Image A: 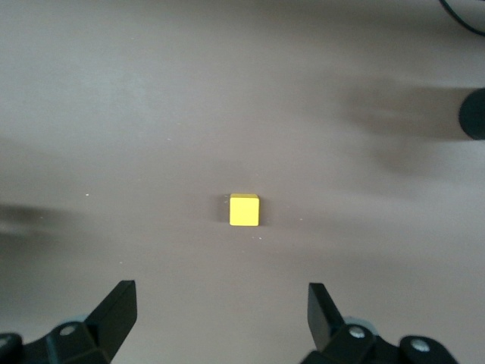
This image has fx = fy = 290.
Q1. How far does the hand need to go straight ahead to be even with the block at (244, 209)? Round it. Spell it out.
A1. Thirty-five centimetres

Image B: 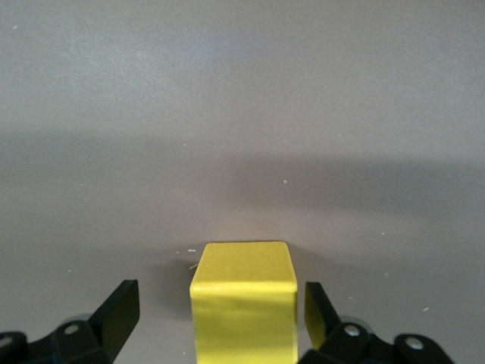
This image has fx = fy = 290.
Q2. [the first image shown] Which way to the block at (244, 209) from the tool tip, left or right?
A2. Right

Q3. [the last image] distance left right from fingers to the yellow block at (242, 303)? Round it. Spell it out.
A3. Right one centimetre

